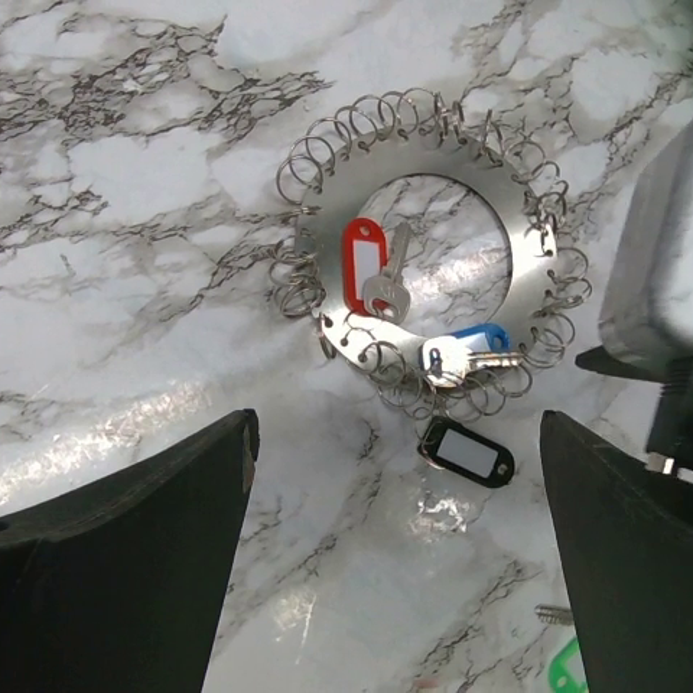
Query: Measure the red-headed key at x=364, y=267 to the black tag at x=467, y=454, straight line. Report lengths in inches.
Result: 4.1 inches
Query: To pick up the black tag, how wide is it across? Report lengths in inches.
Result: 0.9 inches
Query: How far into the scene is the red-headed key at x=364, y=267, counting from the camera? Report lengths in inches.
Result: 10.9 inches
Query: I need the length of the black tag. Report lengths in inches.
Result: 2.0 inches
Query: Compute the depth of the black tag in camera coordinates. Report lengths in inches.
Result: 11.0 inches
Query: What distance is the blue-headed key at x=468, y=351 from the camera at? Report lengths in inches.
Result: 11.3 inches
